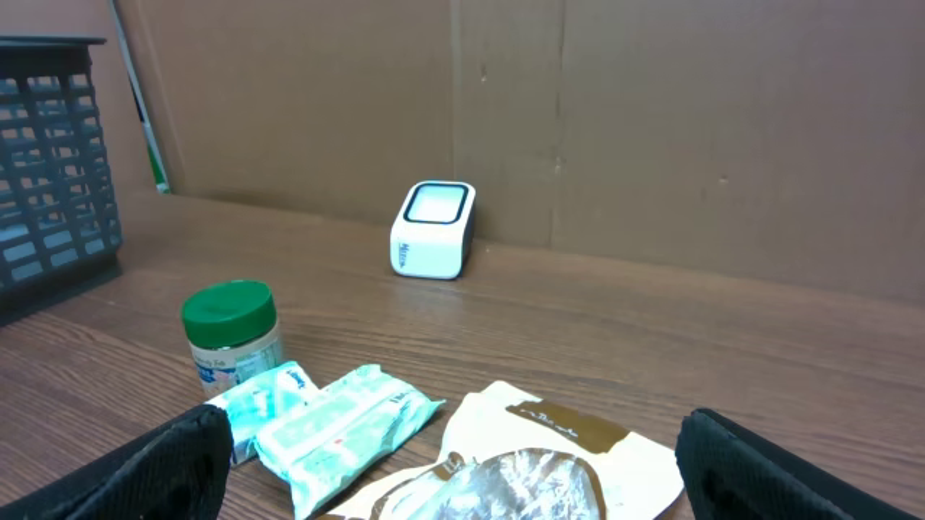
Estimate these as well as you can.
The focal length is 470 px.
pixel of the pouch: (549, 462)
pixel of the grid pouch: not found
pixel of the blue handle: can't see any blue handle
